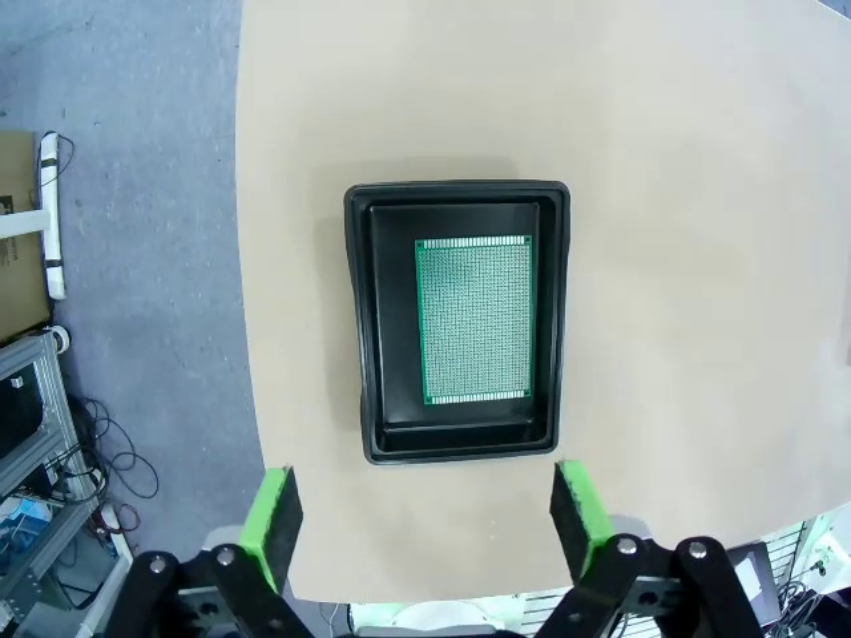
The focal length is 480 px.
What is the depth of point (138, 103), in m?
1.012
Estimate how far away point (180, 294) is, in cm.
117.1
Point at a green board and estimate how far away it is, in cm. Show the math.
Location: (476, 320)
Edge pixels: (473, 236), (481, 400)
Apparent size = √((481 − 473)² + (400 − 236)²) = 164 px
Physical size ≈ 11.8 cm
Depth = focal length × physical size / apparent size = 480 × 11.8 / 164 = 34.5 cm
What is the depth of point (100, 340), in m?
1.189
